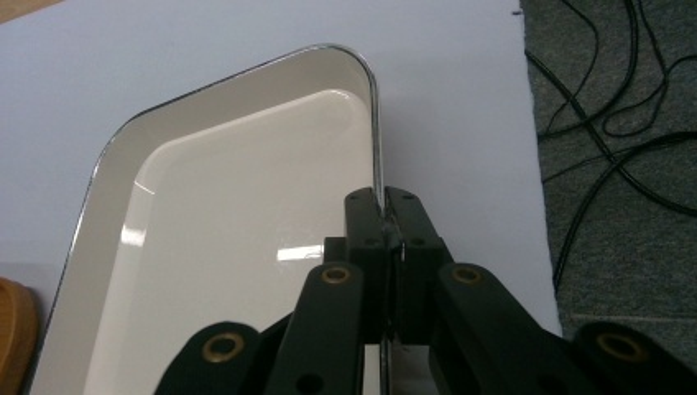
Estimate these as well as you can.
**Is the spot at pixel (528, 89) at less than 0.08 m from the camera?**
no

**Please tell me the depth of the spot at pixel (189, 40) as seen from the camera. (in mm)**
219 mm

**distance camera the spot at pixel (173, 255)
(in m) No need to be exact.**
0.16 m

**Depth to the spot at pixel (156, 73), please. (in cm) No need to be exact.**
22 cm

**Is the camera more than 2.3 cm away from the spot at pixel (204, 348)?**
yes

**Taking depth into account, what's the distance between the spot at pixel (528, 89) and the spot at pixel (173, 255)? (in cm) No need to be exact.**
17 cm

